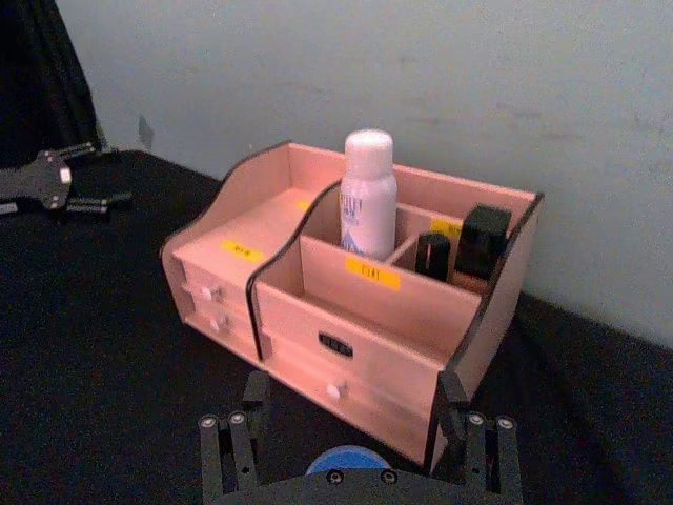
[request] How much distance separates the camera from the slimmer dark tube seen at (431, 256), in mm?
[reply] Looks like 309 millimetres.
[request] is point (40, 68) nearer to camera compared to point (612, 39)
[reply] Nope.
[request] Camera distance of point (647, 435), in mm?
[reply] About 300 millimetres.
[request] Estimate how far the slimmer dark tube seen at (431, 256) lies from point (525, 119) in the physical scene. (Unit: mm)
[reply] 175 millimetres or so.
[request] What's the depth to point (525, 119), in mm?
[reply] The depth is 377 millimetres.
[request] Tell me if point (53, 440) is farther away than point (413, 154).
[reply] Nope.
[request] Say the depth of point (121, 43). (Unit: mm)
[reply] Depth: 757 millimetres.
